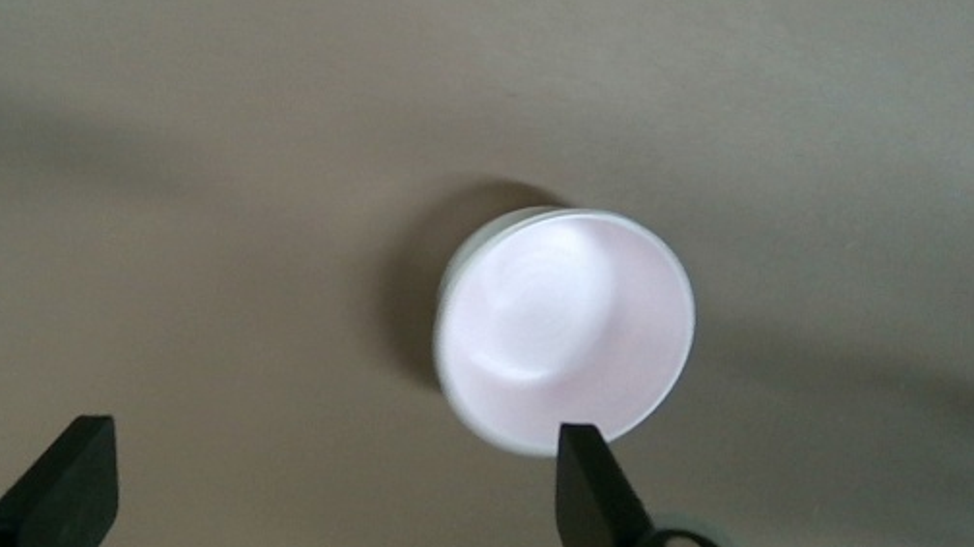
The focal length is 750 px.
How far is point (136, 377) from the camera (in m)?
0.361
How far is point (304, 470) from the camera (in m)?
0.384
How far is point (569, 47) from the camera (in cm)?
35.2
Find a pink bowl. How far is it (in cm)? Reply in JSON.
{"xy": [565, 329], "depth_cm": 35.6}
